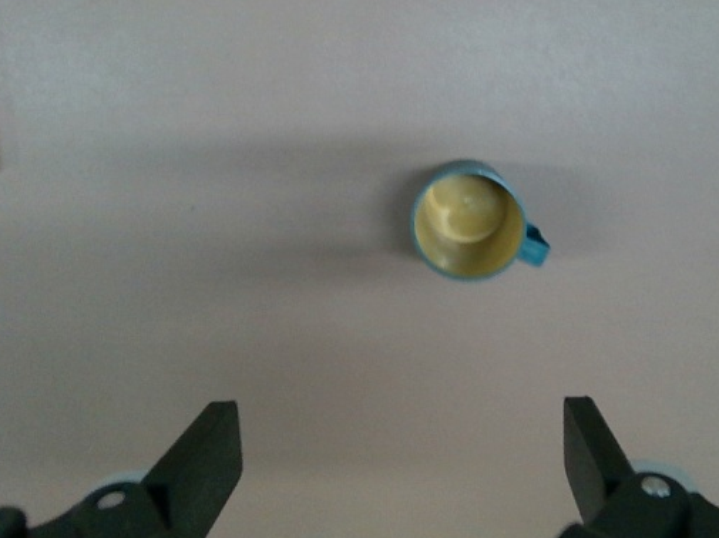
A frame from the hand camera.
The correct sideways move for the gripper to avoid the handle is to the left.
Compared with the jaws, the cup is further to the right in the image.
